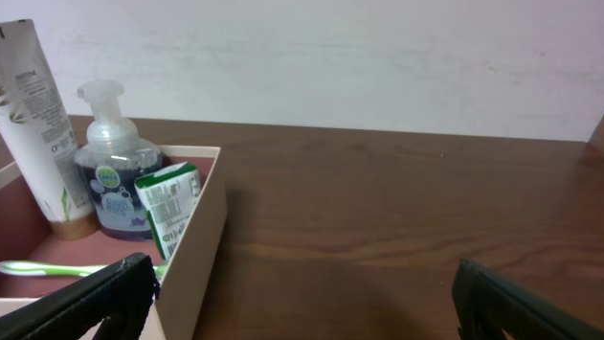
Input: What's the distance from my viewpoint to the surface at (x=557, y=211)?
Output: 416 millimetres
Input: Depth check: is the surface at (x=589, y=67) in front of the surface at (x=131, y=161) from the camera's point of view? (Y/N)
Output: N
Input: How distant is the surface at (x=303, y=69) from the surface at (x=305, y=104)?
Output: 67 millimetres
Input: From where the camera stands, is the surface at (x=305, y=104) or the surface at (x=154, y=314) closer?
Output: the surface at (x=154, y=314)
Input: What depth would a depth sensor at the camera report for the surface at (x=79, y=79)?
Output: 578 millimetres
